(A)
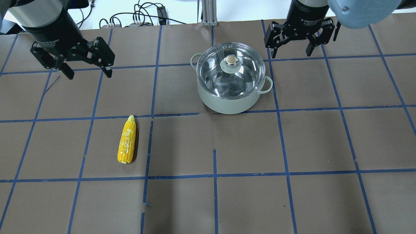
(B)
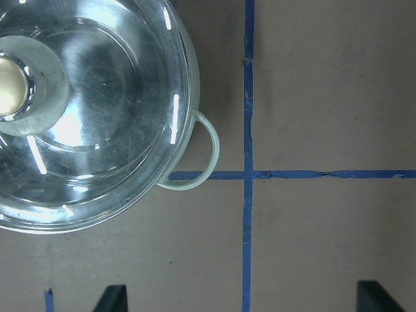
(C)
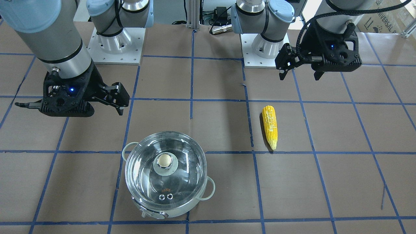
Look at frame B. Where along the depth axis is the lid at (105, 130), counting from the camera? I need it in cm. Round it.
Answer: 38
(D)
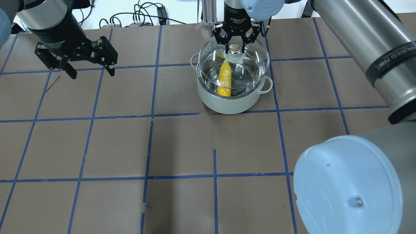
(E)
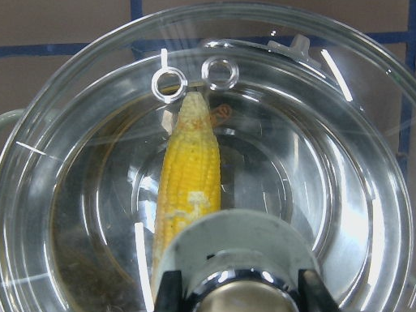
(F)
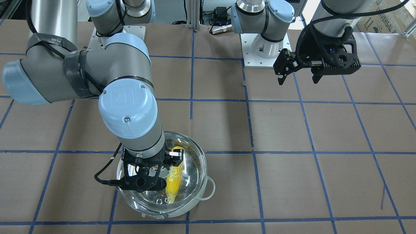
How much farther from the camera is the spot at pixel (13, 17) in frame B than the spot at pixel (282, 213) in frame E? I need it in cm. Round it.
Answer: 6
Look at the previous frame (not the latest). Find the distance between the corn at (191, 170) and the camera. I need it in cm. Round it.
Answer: 26
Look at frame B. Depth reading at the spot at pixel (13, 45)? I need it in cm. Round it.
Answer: 25
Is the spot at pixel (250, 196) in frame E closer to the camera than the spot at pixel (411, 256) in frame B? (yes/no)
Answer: Yes
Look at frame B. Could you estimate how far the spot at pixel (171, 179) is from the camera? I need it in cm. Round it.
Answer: 44
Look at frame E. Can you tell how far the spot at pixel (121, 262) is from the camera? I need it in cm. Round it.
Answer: 26
